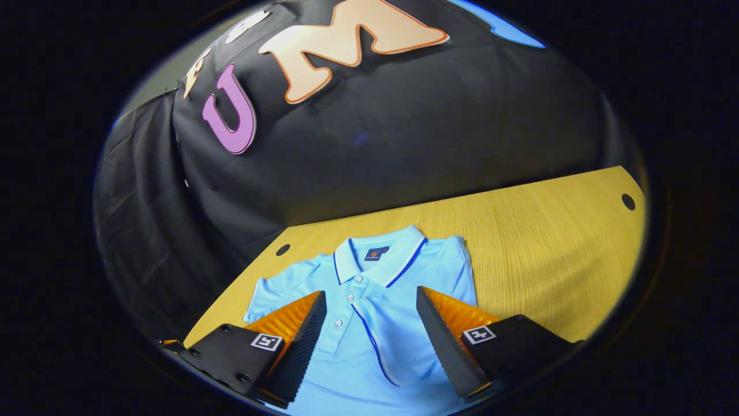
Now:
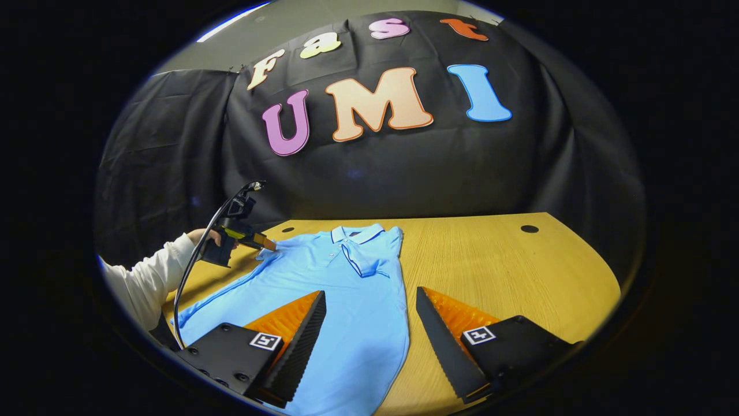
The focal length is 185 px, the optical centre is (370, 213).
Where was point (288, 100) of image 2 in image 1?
[218, 85]
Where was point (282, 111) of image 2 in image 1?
[217, 100]
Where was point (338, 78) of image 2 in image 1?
[273, 35]
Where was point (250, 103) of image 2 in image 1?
[191, 109]
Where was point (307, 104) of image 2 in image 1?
[239, 78]
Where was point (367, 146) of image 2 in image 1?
[348, 93]
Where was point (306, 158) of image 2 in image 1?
[266, 144]
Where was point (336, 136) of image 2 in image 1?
[290, 97]
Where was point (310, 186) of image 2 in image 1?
[288, 182]
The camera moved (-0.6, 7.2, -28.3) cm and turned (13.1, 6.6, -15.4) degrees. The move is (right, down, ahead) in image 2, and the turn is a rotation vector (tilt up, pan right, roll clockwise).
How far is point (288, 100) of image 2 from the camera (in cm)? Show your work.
Same point in image 1: (218, 85)
Lens distortion: too large to triangulate
Depth by eye ≈ 62.0 cm
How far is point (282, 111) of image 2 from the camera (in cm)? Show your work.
Same point in image 1: (217, 100)
Lens distortion: too large to triangulate
Depth by eye ≈ 64.9 cm
